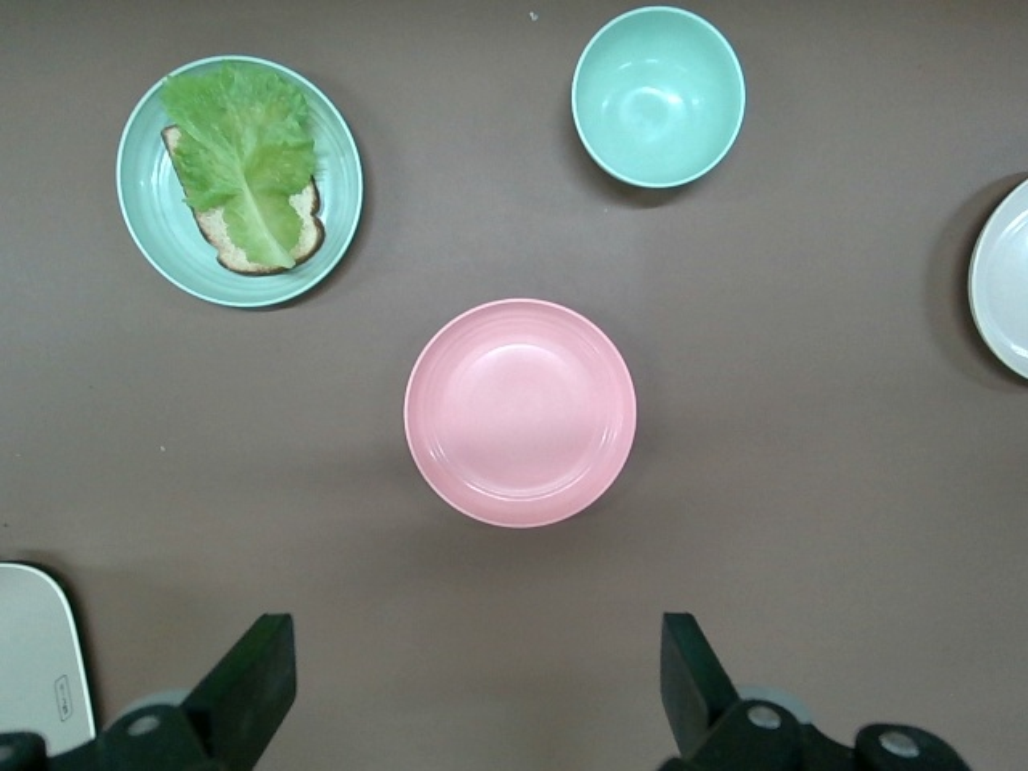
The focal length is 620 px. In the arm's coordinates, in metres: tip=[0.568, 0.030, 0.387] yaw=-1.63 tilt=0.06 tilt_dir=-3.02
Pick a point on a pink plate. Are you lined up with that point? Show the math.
Pink plate: at (519, 410)
Where the gripper would land: (503, 399)
Offset right in the image: about 0.015 m
Offset up in the image: about -0.010 m
Image right, in the arm's axes = (cos(yaw), sin(yaw)) = (cos(-1.63), sin(-1.63)) = (-0.059, -0.998)
Image up, in the arm's axes = (-sin(yaw), cos(yaw)) = (0.998, -0.059)
Move = offset right * image right + offset up * image up = 0.015 * (-0.059, -0.998) + (-0.010) * (0.998, -0.059) = (-0.011, -0.014) m
Target = tip + move = (0.568, 0.030) + (-0.011, -0.014) = (0.557, 0.016) m
Length of the move = sqrt((-0.011)^2 + (-0.014)^2) = 0.018 m
Lined up (within 0.02 m)? 0.018 < 0.02, so yes
